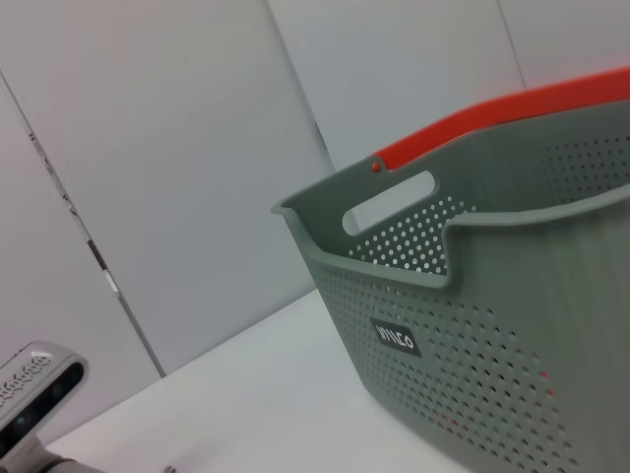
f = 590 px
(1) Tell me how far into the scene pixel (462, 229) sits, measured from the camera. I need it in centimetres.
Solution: Approx. 26.8 centimetres.
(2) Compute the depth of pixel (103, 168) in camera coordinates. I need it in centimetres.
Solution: Approx. 81.1 centimetres.
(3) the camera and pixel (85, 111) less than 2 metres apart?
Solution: Yes.
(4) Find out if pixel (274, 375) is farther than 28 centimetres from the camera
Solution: Yes.
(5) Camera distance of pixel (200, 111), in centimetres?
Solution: Approx. 85.3 centimetres.
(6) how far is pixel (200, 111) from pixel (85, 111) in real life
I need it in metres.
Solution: Approx. 0.152 metres.
